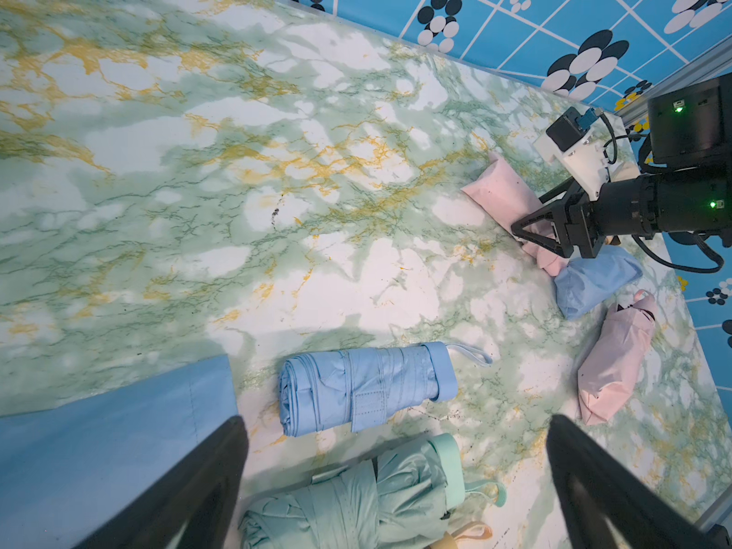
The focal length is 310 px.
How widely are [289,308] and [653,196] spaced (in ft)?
1.19

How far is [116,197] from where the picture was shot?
26.0 cm

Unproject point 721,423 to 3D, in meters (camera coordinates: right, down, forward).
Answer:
(0.671, 0.265, 0.537)

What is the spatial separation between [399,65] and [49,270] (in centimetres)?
42.6

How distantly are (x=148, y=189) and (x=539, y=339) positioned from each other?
0.46m

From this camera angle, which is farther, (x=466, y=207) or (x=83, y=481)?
(x=466, y=207)

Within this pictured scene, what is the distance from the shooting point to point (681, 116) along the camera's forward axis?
0.782 feet

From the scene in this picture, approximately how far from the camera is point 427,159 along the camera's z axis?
15.71 inches

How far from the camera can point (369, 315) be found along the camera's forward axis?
31.9 centimetres

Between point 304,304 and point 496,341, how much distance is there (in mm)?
238

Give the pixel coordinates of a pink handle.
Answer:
(643, 298)

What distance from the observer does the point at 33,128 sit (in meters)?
0.25

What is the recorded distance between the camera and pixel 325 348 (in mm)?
296

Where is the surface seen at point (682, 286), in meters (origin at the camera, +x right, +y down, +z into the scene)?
(0.711, 0.027, 0.632)

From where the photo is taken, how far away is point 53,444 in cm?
19.3

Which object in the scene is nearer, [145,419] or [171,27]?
[145,419]

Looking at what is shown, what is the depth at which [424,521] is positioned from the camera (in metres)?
0.24

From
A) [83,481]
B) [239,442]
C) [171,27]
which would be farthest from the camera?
[171,27]
